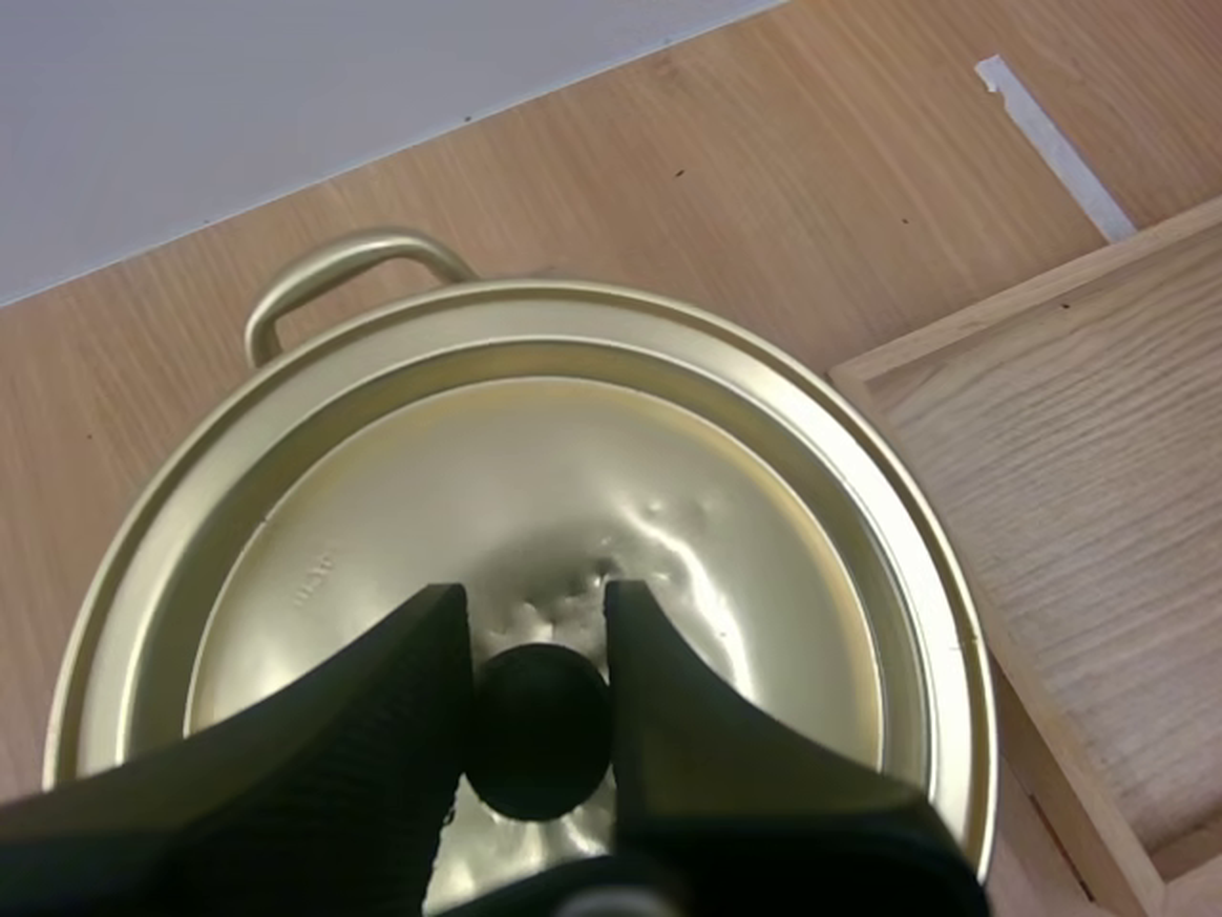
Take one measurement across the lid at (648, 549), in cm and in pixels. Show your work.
Actual span ≈ 16.9 cm
Endpoints: (143, 499), (962, 580)
Span in pixels = √((962 - 143)² + (580 - 499)²) = 823 px
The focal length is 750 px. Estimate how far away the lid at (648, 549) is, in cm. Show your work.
Depth = focal length × actual span / span in pixels = 750 × 16.9 / 823 = 15.4 cm
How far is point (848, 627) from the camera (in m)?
0.153
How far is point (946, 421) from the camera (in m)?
0.230
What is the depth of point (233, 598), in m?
0.151
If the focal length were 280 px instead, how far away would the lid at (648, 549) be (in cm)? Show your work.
Depth = focal length × actual span / span in pixels = 280 × 16.9 / 823 = 5.7 cm
